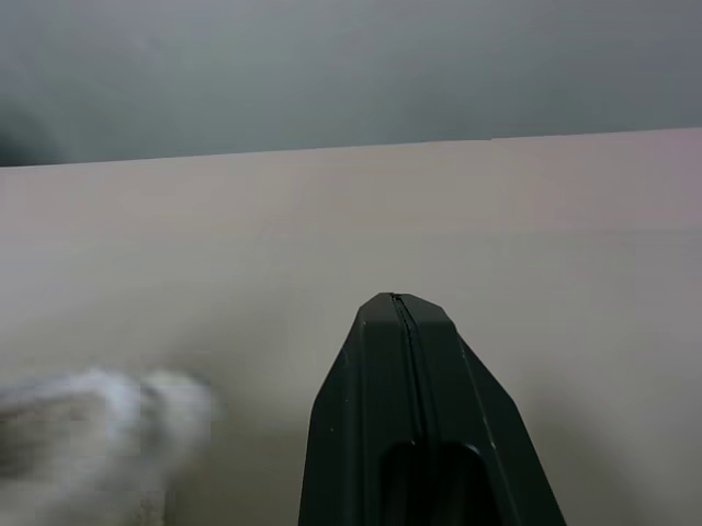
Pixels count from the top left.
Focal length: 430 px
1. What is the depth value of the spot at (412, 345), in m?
0.070 m
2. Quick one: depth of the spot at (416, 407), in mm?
62 mm
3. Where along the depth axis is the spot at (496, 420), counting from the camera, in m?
0.062 m
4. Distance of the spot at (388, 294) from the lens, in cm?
9.1 cm
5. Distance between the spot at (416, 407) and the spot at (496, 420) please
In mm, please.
12 mm
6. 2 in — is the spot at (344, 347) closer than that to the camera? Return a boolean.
false
